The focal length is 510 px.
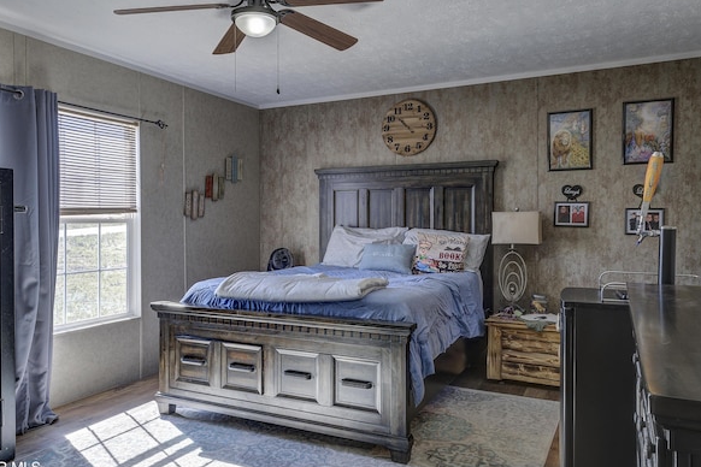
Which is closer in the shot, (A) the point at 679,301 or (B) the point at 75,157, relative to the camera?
(A) the point at 679,301

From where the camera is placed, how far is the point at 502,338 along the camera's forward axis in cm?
399

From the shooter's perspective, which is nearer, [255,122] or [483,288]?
[483,288]

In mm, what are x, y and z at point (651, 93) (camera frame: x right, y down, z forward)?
(2410, -1124, 4019)

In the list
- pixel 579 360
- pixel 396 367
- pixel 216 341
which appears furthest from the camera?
pixel 216 341

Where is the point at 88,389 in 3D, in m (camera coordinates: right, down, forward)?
(-1.93, 1.15, 3.80)

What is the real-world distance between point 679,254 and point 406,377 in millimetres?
2706

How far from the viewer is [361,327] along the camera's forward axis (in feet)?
9.15

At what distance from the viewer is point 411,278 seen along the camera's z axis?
3798 millimetres

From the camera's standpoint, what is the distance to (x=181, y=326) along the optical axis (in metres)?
3.33

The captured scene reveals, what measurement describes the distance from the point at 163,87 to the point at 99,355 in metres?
2.27

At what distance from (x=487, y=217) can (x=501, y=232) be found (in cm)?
38

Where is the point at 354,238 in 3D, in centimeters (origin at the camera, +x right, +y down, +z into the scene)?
(4, 5, 485)

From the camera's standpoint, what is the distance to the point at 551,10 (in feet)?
10.0

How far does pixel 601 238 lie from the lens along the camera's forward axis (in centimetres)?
419

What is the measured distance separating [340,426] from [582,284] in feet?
8.38

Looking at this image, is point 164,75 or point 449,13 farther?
point 164,75

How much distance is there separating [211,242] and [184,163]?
2.66 feet

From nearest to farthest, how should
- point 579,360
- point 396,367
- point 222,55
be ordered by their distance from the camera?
point 579,360 < point 396,367 < point 222,55

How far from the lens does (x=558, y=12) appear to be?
10.1 ft

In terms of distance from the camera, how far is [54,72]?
3.57 metres

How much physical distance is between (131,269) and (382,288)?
2283 millimetres

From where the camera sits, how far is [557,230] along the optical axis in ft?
14.3
